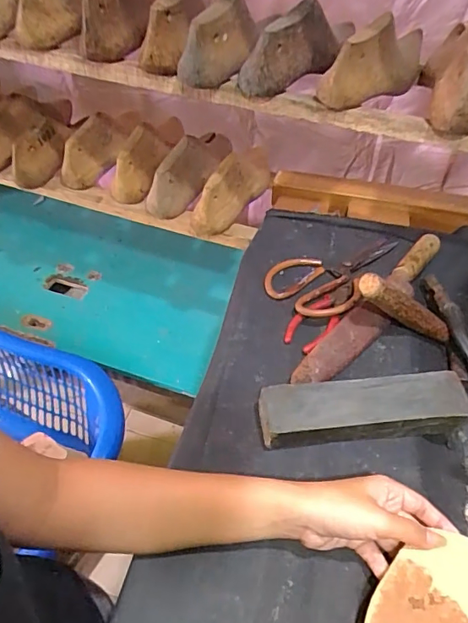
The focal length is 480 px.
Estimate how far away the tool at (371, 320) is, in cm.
54.7
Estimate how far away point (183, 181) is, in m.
0.736
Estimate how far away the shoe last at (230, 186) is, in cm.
74.2
